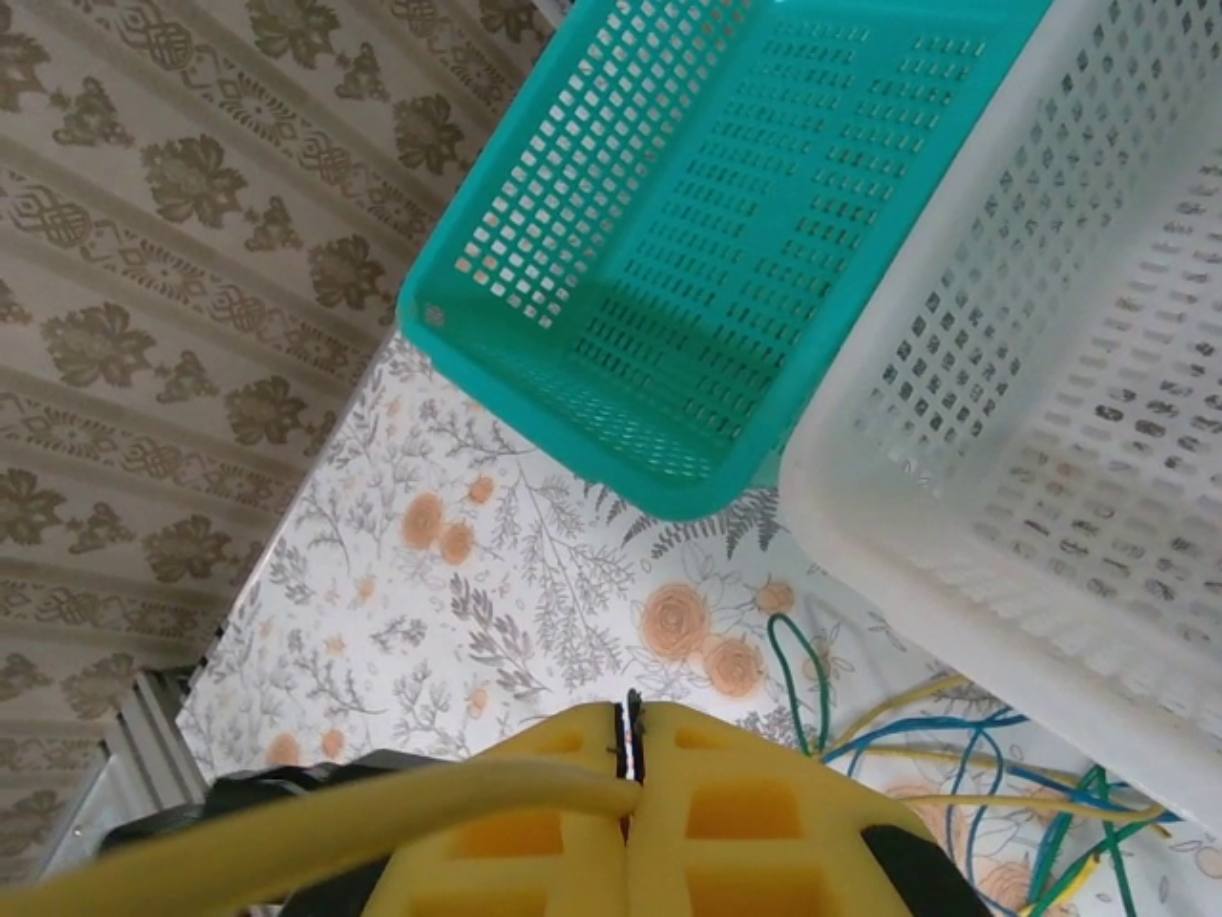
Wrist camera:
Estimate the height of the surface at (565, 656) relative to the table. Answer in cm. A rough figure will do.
0
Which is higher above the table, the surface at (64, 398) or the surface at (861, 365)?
surface at (64, 398)
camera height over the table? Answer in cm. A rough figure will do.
35
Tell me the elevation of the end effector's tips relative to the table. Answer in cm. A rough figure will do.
27
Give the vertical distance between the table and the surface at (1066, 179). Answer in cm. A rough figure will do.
6
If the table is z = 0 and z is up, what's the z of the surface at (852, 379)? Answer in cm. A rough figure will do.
10
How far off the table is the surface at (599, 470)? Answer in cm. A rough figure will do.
11
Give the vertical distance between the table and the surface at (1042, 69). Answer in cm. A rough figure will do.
11
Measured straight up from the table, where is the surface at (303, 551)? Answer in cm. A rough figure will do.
0
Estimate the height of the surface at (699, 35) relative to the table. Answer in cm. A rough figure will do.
4
